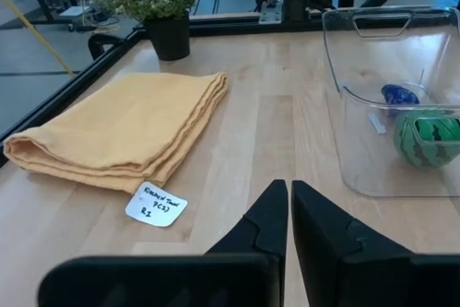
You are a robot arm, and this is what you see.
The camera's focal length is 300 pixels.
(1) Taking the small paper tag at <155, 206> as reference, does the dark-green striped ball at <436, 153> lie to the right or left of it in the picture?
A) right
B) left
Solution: A
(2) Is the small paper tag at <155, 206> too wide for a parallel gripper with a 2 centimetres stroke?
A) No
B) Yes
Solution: B
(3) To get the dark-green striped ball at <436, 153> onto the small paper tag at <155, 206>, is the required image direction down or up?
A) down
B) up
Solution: A
